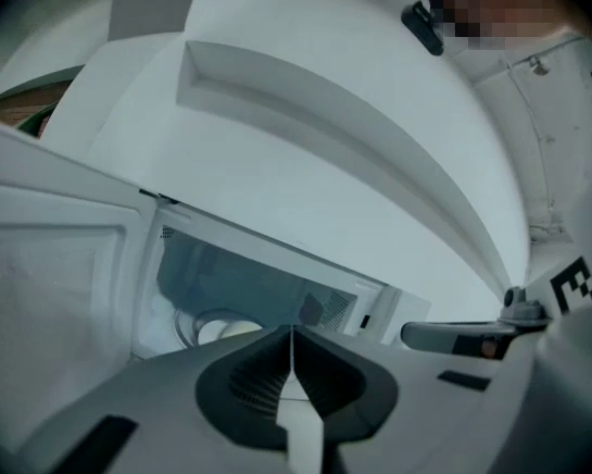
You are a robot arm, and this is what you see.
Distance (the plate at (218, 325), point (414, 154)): 0.748 meters
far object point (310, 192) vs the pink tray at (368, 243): Pink tray not found
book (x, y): Book not found
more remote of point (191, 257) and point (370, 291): Point (191, 257)
